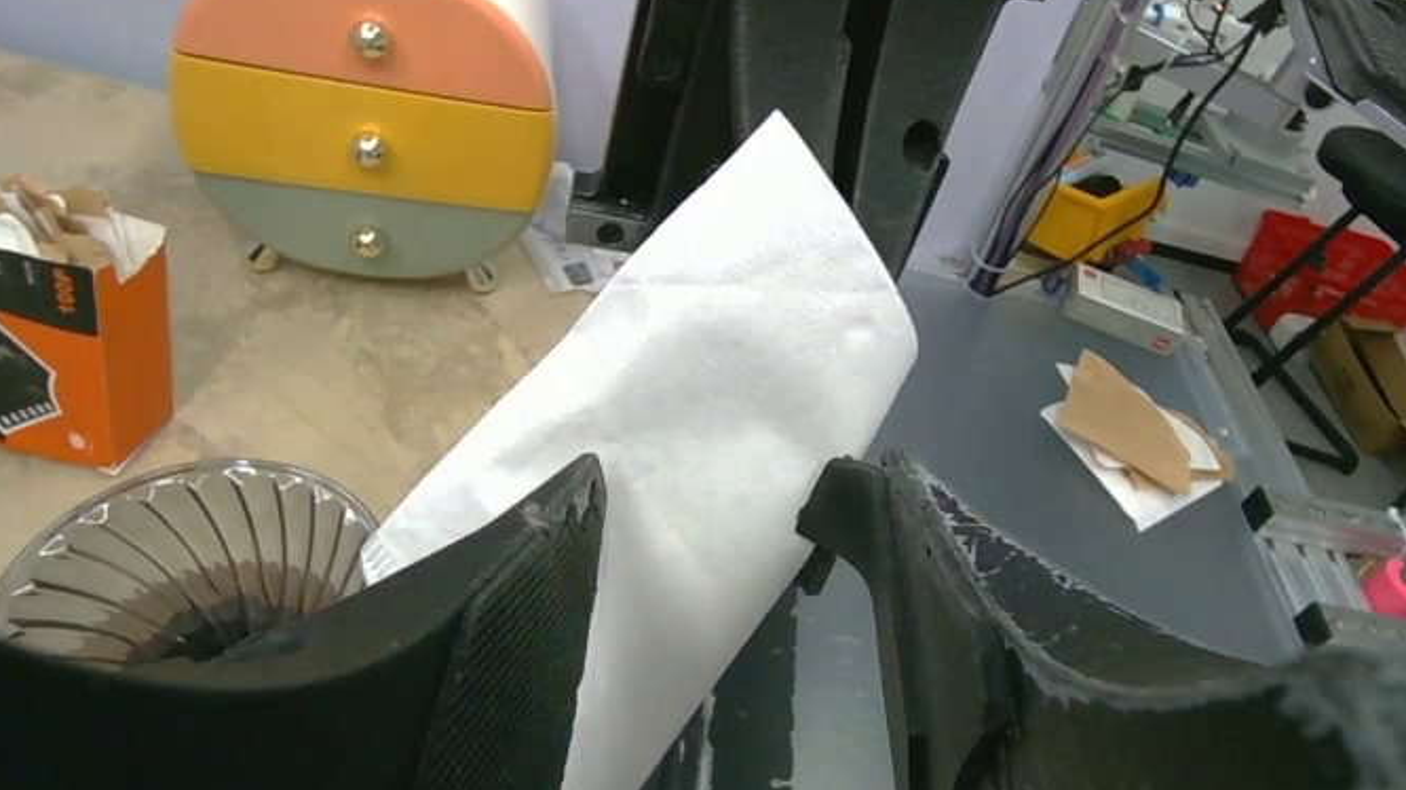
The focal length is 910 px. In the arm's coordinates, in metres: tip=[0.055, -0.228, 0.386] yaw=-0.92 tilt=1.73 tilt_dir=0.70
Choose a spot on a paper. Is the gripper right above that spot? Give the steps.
Paper: pixel (727, 370)
Spot straight below the gripper: (751, 470)
Gap right in the image ≈ -0.008 m
Gap up in the image ≈ 0.010 m
Image right, in the arm's axes = (cos(yaw), sin(yaw)) = (cos(-0.92), sin(-0.92)) = (0.606, -0.796)
Image up, in the arm's axes = (-sin(yaw), cos(yaw)) = (0.796, 0.606)
Move = gap right × image right + gap up × image up = -0.008 × (0.606, -0.796) + 0.010 × (0.796, 0.606) = (0.003, 0.012) m
New position = tip + move = (0.055, -0.228) + (0.003, 0.012) = (0.058, -0.216) m
Distance to move = √(0.003² + 0.012²) = 0.012 m
Lined up (within 0.02 m)? 0.012 < 0.02, so yes
